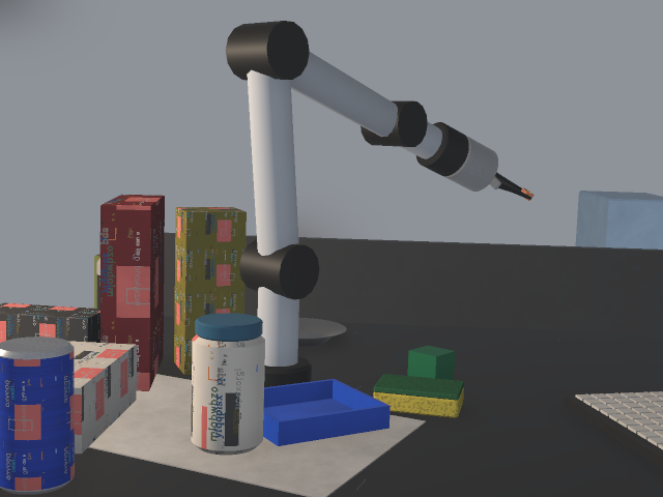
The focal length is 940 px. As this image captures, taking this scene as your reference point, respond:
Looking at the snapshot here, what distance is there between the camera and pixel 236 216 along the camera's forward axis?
3.840 ft

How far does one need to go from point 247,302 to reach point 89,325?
502mm

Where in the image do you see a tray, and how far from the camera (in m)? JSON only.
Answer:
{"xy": [316, 404], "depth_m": 1.056}

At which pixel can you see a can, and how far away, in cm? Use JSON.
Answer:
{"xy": [36, 414], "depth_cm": 77.8}

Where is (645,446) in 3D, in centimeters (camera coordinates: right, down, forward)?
(30.8, 19.5, 92.3)

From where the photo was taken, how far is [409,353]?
45.97 inches

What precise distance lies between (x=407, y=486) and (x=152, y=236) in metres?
0.441

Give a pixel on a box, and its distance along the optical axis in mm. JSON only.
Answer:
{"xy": [205, 270], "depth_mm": 1165}

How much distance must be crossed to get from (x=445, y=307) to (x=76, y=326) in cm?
69.7

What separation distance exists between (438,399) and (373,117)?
39.1 cm

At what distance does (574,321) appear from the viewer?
1.622 metres

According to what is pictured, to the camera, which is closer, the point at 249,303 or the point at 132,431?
the point at 132,431

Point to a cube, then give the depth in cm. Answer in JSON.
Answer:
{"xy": [431, 362], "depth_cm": 114.7}

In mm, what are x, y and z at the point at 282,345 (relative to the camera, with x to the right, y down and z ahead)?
(-57, 112, 1087)

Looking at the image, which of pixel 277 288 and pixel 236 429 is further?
pixel 277 288

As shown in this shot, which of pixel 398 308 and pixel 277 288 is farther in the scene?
pixel 398 308

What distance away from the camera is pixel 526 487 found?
0.841 meters

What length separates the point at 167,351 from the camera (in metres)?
1.294

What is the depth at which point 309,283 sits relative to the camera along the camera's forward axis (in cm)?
108.8

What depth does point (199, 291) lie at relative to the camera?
116.6 cm

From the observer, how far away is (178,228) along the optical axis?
119.3 cm
